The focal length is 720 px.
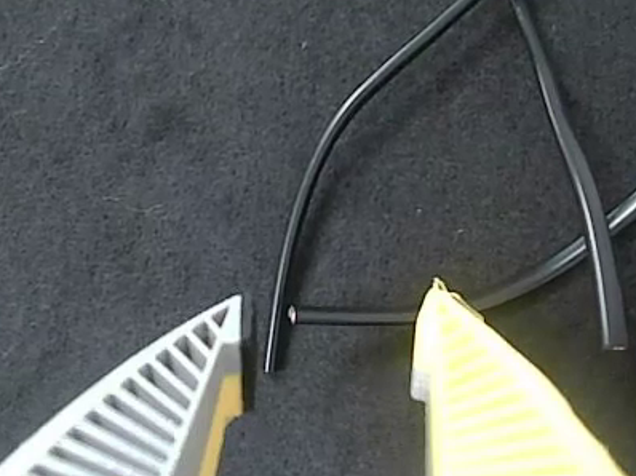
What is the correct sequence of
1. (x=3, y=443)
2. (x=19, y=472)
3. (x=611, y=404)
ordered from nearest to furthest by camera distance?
1. (x=19, y=472)
2. (x=611, y=404)
3. (x=3, y=443)

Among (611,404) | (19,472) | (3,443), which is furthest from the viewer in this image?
(3,443)

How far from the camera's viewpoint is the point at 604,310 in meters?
0.147

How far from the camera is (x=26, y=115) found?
20.0cm

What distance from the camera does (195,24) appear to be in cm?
19.6

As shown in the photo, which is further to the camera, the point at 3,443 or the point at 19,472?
the point at 3,443

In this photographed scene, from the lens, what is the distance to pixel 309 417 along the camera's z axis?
0.171 meters

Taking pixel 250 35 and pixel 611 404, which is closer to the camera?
pixel 611 404

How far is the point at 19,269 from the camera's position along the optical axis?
19.1cm

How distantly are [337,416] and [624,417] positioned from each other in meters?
0.061

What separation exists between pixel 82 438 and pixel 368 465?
0.085m

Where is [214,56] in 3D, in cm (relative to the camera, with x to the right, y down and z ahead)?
(-2.8, -4.9, 19.4)

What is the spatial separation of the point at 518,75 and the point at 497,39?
0.011m

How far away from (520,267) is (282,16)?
0.294 feet

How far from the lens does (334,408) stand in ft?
0.561

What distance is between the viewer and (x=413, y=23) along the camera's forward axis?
18.6 centimetres

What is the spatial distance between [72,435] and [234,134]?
0.105 m

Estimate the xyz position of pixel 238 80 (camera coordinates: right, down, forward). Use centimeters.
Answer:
(-2.1, -4.2, 19.1)

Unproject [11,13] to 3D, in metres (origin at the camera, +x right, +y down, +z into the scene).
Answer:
(-0.090, -0.066, 0.207)

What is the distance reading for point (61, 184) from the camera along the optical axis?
0.194m

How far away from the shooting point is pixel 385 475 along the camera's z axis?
0.166m

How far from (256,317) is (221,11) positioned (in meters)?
0.084

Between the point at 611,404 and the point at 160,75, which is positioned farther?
the point at 160,75
